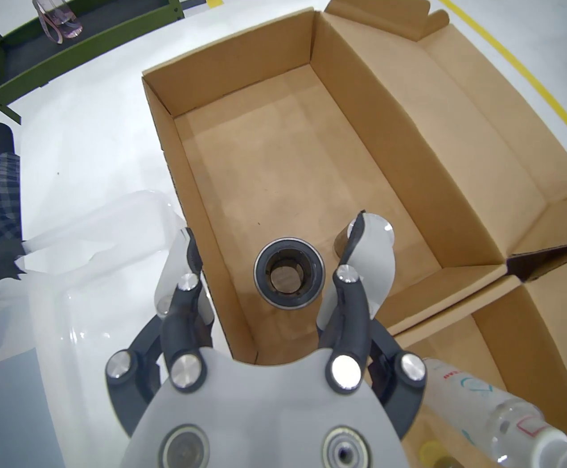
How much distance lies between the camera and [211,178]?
24.7 centimetres

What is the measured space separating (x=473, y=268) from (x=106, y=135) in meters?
0.447

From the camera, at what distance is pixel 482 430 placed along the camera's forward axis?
0.375ft

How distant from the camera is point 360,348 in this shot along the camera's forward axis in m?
0.066

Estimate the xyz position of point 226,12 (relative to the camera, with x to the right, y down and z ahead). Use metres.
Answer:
(-0.095, -0.368, 0.314)

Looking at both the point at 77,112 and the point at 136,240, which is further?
the point at 77,112

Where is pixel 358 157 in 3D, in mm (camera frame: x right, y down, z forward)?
(85, -89, 245)

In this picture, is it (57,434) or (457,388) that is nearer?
(457,388)

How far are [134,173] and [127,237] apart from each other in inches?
4.67

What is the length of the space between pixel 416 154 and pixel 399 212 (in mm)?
64

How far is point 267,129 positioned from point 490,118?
310mm

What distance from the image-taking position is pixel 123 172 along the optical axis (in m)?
0.257

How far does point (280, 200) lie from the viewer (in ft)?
0.782

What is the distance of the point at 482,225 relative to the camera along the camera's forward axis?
16.0 centimetres

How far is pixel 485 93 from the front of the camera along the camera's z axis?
0.908 feet

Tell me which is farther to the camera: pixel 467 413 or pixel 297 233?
pixel 297 233

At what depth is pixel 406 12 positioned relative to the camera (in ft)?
0.840
